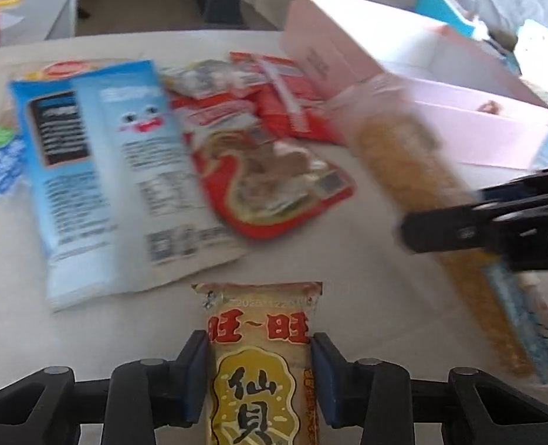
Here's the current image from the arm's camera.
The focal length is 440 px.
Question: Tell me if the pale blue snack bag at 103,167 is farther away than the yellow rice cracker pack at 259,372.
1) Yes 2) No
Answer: 1

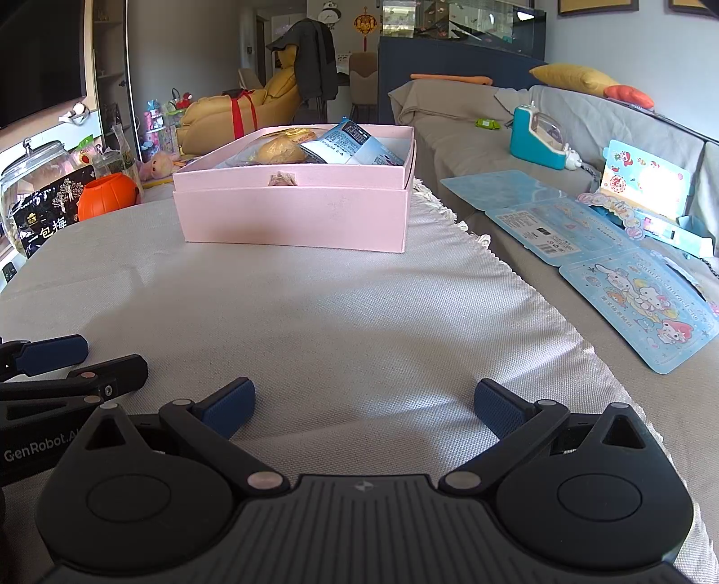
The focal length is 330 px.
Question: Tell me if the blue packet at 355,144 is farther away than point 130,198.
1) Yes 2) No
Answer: 2

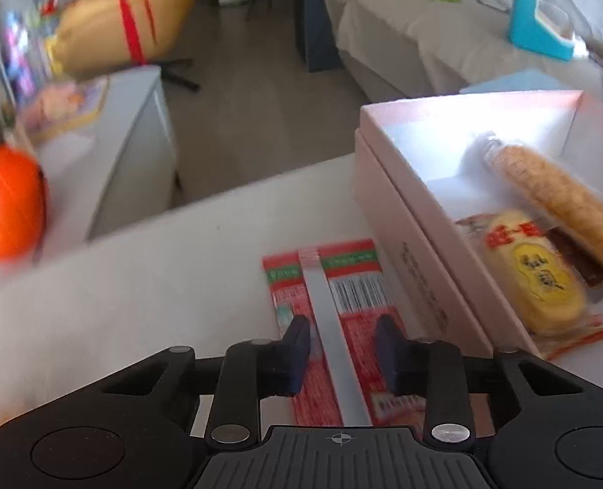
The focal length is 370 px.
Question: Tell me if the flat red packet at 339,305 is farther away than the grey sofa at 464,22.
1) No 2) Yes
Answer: 1

